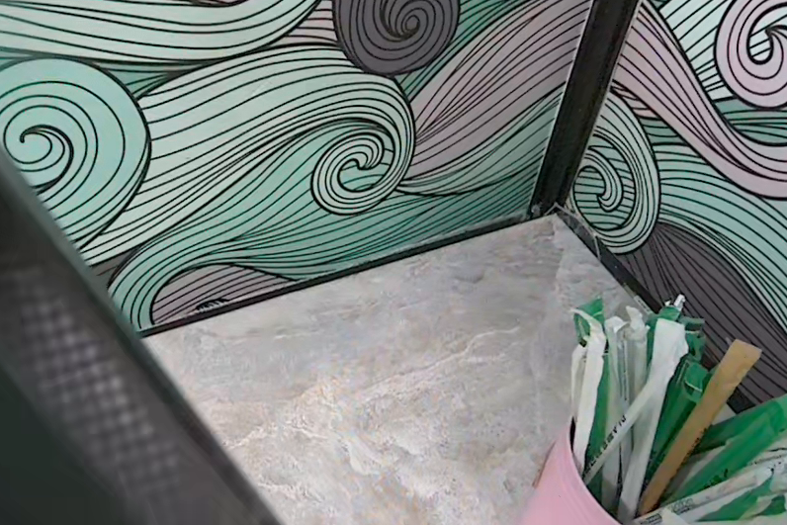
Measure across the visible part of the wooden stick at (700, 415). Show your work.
Real span: about 11.2 cm
Edge pixels: (641, 500), (750, 344)
Apparent span = sqrt((750 - 641)^2 + (500 - 344)^2) = 190 px
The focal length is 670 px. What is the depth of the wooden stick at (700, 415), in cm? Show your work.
Distance = focal length * real span / apparent span = 670 * 11.2 / 190 = 39.5 cm
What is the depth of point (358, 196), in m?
0.70
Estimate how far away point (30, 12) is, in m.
0.47
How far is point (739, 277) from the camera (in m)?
0.61
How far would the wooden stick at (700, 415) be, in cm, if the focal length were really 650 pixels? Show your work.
Distance = focal length * real span / apparent span = 650 * 11.2 / 190 = 38.3 cm
